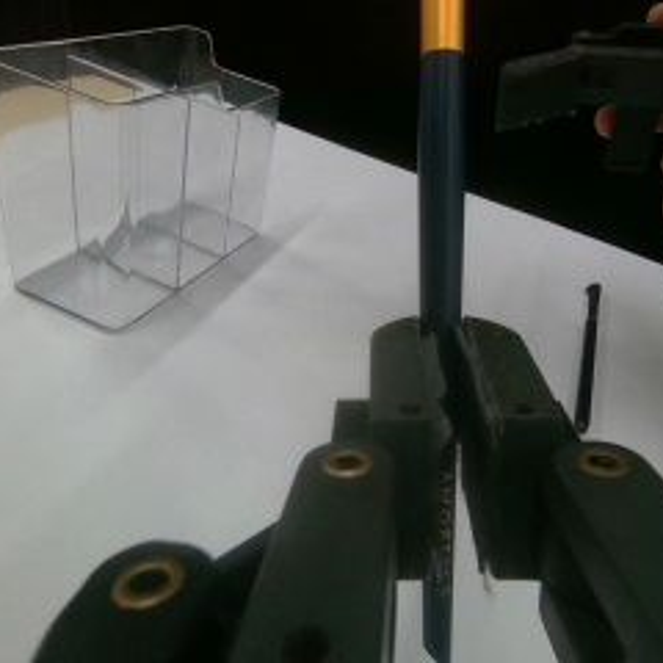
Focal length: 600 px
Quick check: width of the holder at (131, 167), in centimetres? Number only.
12.8
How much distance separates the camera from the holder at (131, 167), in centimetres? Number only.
22.3
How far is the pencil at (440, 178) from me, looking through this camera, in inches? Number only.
3.6
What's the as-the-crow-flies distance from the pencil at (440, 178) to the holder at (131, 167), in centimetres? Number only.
17.2
